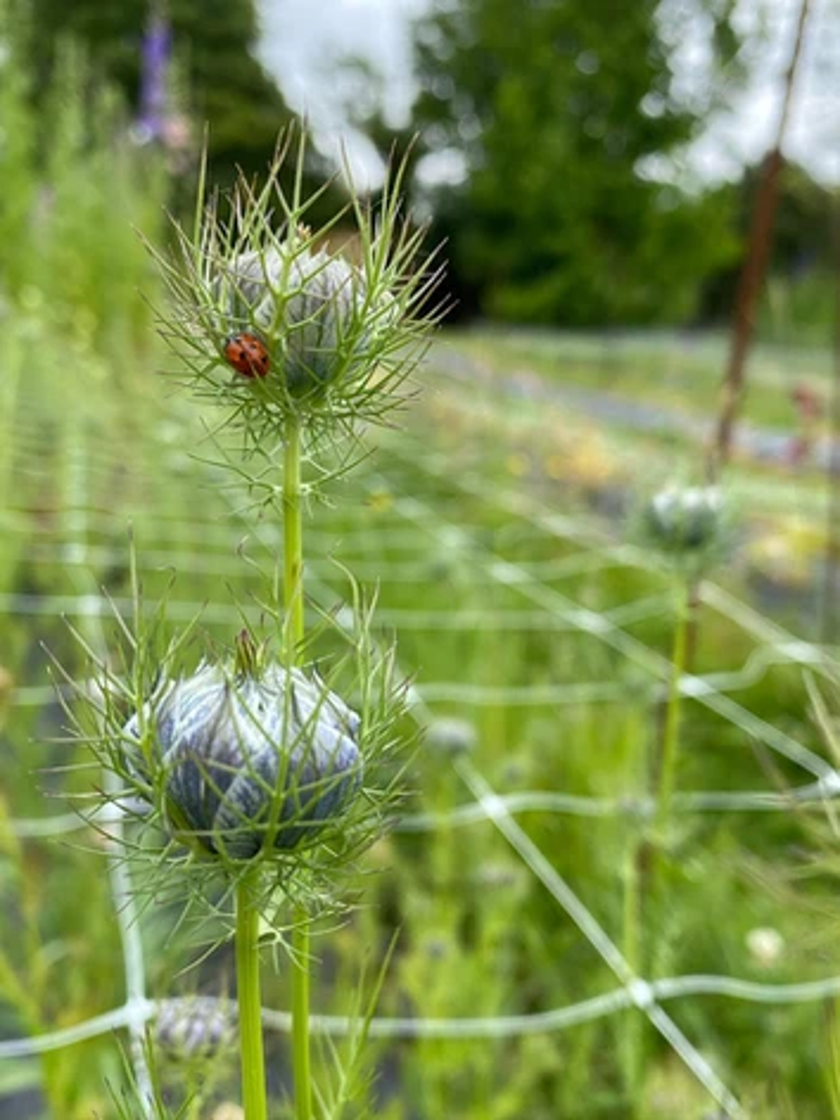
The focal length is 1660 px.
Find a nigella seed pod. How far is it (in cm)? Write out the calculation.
Position in the image: (247, 758)
Endpoints: (129, 751), (361, 765)
Apparent size = √((361 − 129)² + (765 − 751)²) = 232 px
True size ≈ 2.8 cm
Distance = focal length × true size / apparent size = 1660 × 2.8 / 232 = 20.0 cm
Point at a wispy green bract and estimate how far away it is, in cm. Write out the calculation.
Position in the image: (302, 304)
Endpoints: (157, 257), (425, 340)
Apparent size = √((425 − 157)² + (340 − 257)²) = 281 px
True size ≈ 3.6 cm
Distance = focal length × true size / apparent size = 1660 × 3.6 / 281 = 21.3 cm
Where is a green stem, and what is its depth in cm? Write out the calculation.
Position in the image: (293, 542)
Endpoints: (293, 418), (293, 663)
Apparent size = 663 − 418 = 245 px
True size ≈ 3.0 cm
Distance = focal length × true size / apparent size = 1660 × 3.0 / 245 = 20.3 cm
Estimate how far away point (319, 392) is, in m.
0.218
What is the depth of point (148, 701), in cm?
20.9
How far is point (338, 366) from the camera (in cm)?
21.6
